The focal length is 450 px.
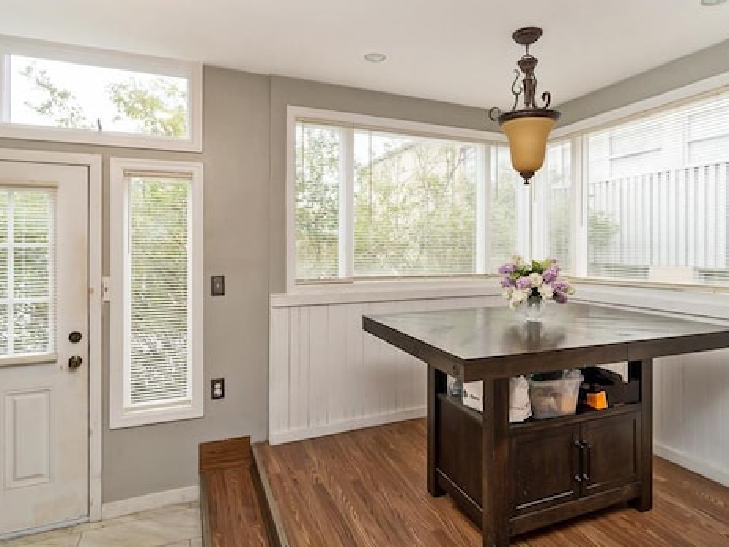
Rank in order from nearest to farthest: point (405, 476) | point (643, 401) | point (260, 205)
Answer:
point (643, 401) → point (405, 476) → point (260, 205)

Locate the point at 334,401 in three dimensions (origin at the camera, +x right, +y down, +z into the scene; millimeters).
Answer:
(-207, 922, 3277)

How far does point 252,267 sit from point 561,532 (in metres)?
2.32

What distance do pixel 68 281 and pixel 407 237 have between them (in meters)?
2.26

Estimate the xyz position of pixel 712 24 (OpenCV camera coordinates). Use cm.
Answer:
(183, -131, 221)

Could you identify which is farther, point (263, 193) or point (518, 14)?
point (263, 193)

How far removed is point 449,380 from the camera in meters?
2.37

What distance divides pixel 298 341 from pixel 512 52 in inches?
91.2

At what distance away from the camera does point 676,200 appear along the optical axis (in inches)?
108

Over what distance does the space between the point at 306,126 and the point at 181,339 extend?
1.67 metres

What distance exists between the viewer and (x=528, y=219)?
12.8 ft

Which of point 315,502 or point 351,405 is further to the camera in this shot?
point 351,405

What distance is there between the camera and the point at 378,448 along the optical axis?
9.80 ft

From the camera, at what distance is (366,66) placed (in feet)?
9.48

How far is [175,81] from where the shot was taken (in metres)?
2.93

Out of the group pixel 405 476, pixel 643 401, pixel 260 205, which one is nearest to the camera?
pixel 643 401

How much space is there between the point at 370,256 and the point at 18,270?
216cm

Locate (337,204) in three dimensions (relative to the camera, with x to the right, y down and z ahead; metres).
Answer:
(-0.19, -0.52, 3.31)

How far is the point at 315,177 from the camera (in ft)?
10.6

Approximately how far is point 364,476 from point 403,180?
2.14 meters

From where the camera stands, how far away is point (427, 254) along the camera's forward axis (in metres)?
3.63

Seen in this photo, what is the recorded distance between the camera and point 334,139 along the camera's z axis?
328cm
